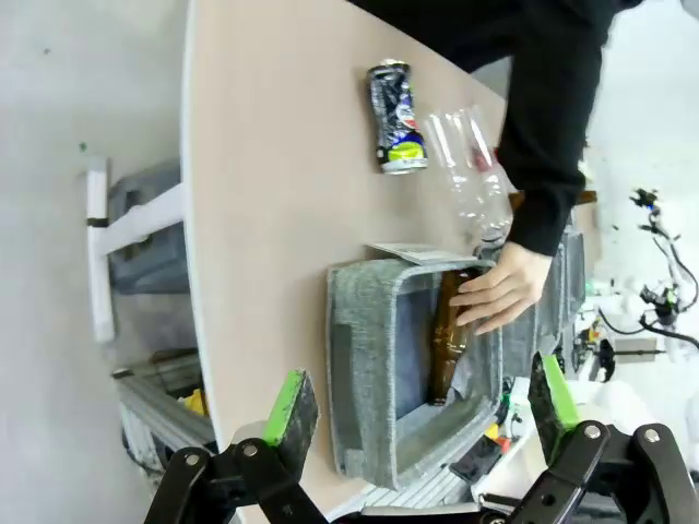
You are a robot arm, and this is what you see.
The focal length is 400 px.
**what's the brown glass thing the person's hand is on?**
it's a brown glass bottle.

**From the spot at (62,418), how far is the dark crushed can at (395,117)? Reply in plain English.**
It's about 44.3in.

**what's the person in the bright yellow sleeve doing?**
the sleeve is actually black, and the person is reaching into a grey bin with a bottle in it.

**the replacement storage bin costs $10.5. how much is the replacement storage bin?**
the replacement storage bin costs $10.5.

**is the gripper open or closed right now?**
it's open

